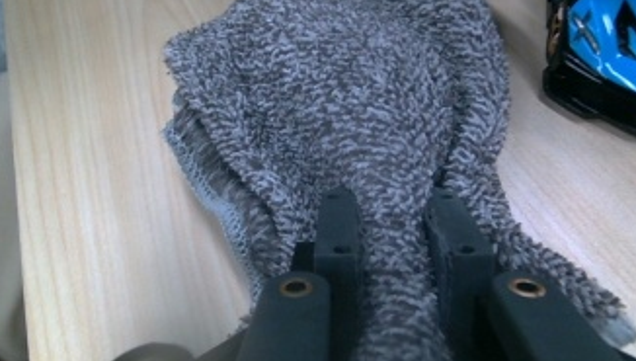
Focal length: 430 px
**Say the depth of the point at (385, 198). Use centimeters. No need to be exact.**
approx. 9 cm

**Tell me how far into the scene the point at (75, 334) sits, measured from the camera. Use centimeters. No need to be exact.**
approx. 13 cm

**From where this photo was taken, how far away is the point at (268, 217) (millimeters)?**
approx. 96 mm

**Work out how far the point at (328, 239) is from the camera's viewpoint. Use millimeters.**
approx. 75 mm

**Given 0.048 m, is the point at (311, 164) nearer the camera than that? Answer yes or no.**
no

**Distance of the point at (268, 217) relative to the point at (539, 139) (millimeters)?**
approx. 91 mm

